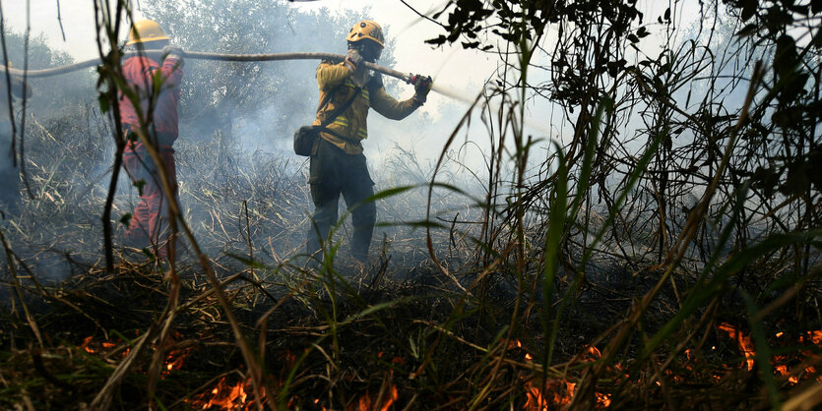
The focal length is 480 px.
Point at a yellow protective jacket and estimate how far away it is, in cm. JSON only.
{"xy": [357, 109], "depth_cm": 343.4}
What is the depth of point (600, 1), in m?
1.475
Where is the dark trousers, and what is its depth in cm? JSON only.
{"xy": [328, 194], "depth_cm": 336.7}
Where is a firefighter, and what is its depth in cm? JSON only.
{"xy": [349, 136], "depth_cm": 336.4}
